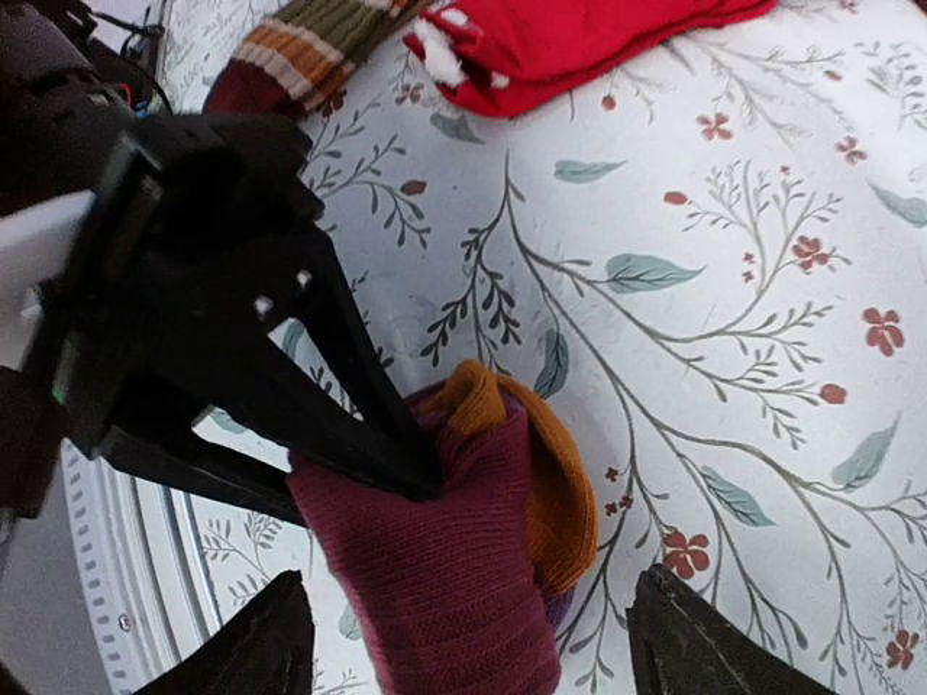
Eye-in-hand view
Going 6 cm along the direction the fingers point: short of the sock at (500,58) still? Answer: Yes.
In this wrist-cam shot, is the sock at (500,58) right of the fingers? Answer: Yes.
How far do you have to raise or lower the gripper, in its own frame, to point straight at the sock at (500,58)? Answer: Up: 11.4 cm.
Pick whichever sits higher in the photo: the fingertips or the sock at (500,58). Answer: The sock at (500,58).
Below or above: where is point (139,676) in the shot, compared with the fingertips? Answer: Below.
